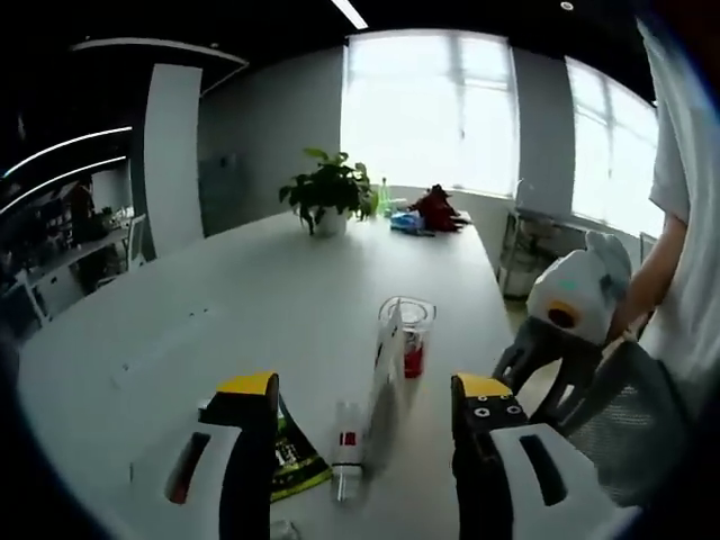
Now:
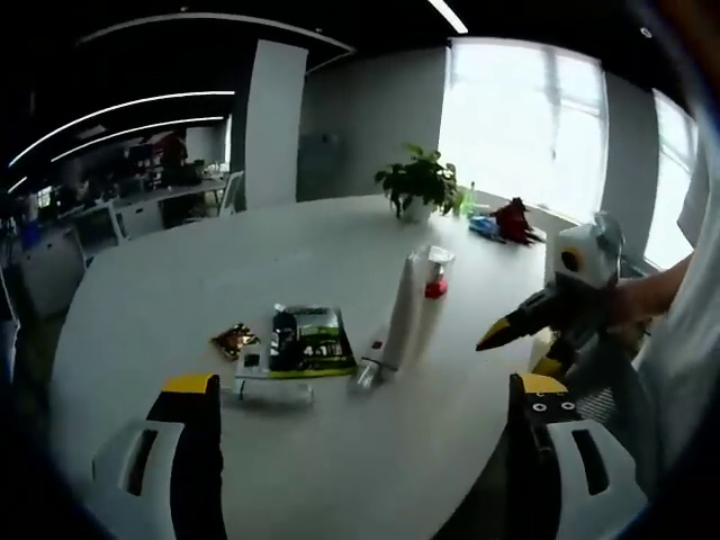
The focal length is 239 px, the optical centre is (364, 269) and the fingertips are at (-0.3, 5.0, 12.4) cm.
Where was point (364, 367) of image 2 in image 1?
[343, 475]
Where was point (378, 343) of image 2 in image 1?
[349, 436]
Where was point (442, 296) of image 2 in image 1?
[421, 373]
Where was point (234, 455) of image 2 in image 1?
out of view
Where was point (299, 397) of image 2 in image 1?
[280, 535]
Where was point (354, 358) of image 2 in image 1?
[323, 459]
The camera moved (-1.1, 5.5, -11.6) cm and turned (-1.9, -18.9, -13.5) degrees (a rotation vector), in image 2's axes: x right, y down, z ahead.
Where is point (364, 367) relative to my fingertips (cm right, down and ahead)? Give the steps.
Match in image 1: (343, 475)
Lens distortion: too large to triangulate
Depth by eye: about 28.6 cm
Right of the camera: about 0.0 cm
Down from the camera: about 12.4 cm
From the fingertips = (right, down, depth) - fingertips = (0.0, 12.4, 28.6) - (-0.3, 5.0, 12.4) = (0.3, 7.4, 16.2) cm
Is that point where the fingertips would close? no
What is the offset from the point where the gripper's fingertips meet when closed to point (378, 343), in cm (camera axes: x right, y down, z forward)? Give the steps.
Match in image 1: (349, 436)
Lens distortion: too large to triangulate
Depth by eye: about 31.8 cm
Right of the camera: about 1.9 cm
Down from the camera: about 10.2 cm
From the fingertips = (right, down, depth) - fingertips = (1.9, 10.2, 31.8) - (-0.3, 5.0, 12.4) = (2.2, 5.2, 19.4) cm
Is that point where the fingertips would close? no
